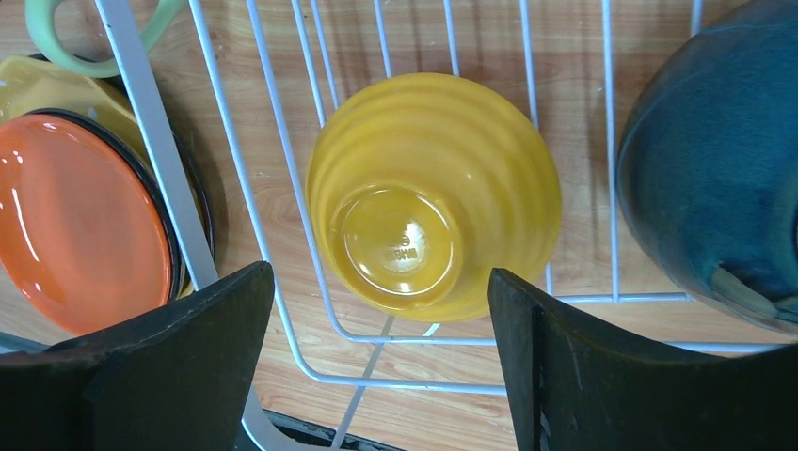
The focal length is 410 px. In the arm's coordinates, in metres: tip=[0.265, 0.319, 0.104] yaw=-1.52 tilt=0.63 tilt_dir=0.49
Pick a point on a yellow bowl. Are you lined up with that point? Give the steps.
Yellow bowl: at (433, 183)
Where the gripper would land if lowered vertically: (389, 259)
Error right in the image ~ 0.017 m
Error up in the image ~ 0.031 m
Image right, in the arm's axes = (cos(yaw), sin(yaw)) = (cos(-1.52), sin(-1.52)) = (0.051, -0.999)
Image up, in the arm's axes = (-sin(yaw), cos(yaw)) = (0.999, 0.051)
Move = error right * image right + error up * image up = 0.017 * (0.051, -0.999) + 0.031 * (0.999, 0.051) = (0.032, -0.015) m
Target = tip + move = (0.265, 0.319) + (0.032, -0.015) = (0.297, 0.304) m
Length of the move = sqrt(0.032**2 + (-0.015)**2) = 0.035 m
Lined up (within 0.02 m)? 0.035 >= 0.02, so no
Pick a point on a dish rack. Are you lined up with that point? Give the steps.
Dish rack: at (186, 227)
Where the gripper would land if lowered vertically: (389, 259)
Error right in the image ~ -0.059 m
Error up in the image ~ 0.021 m
Image right, in the arm's axes = (cos(yaw), sin(yaw)) = (cos(-1.52), sin(-1.52)) = (0.051, -0.999)
Image up, in the arm's axes = (-sin(yaw), cos(yaw)) = (0.999, 0.051)
Move = error right * image right + error up * image up = -0.059 * (0.051, -0.999) + 0.021 * (0.999, 0.051) = (0.018, 0.060) m
Target = tip + move = (0.265, 0.319) + (0.018, 0.060) = (0.283, 0.379) m
Length of the move = sqrt(0.018**2 + 0.060**2) = 0.063 m
Lined up (within 0.02 m)? 0.063 >= 0.02, so no
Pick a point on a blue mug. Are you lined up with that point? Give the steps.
Blue mug: at (708, 157)
Where the gripper would land if lowered vertically: (389, 259)
Error right in the image ~ 0.100 m
Error up in the image ~ 0.044 m
Image right, in the arm's axes = (cos(yaw), sin(yaw)) = (cos(-1.52), sin(-1.52)) = (0.051, -0.999)
Image up, in the arm's axes = (-sin(yaw), cos(yaw)) = (0.999, 0.051)
Move = error right * image right + error up * image up = 0.100 * (0.051, -0.999) + 0.044 * (0.999, 0.051) = (0.049, -0.098) m
Target = tip + move = (0.265, 0.319) + (0.049, -0.098) = (0.314, 0.221) m
Length of the move = sqrt(0.049**2 + (-0.098)**2) = 0.110 m
Lined up (within 0.02 m)? 0.110 >= 0.02, so no
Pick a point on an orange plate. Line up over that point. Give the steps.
Orange plate: at (84, 248)
Where the gripper would land if lowered vertically: (389, 259)
Error right in the image ~ -0.231 m
Error up in the image ~ -0.035 m (measured in the arm's xy plane; from this camera angle, the point appears above the landing spot)
Image right, in the arm's axes = (cos(yaw), sin(yaw)) = (cos(-1.52), sin(-1.52)) = (0.051, -0.999)
Image up, in the arm's axes = (-sin(yaw), cos(yaw)) = (0.999, 0.051)
Move = error right * image right + error up * image up = -0.231 * (0.051, -0.999) + (-0.035) * (0.999, 0.051) = (-0.047, 0.229) m
Target = tip + move = (0.265, 0.319) + (-0.047, 0.229) = (0.218, 0.548) m
Length of the move = sqrt((-0.047)**2 + 0.229**2) = 0.234 m
Lined up before the move (within 0.02 m)? 0.234 >= 0.02, so no
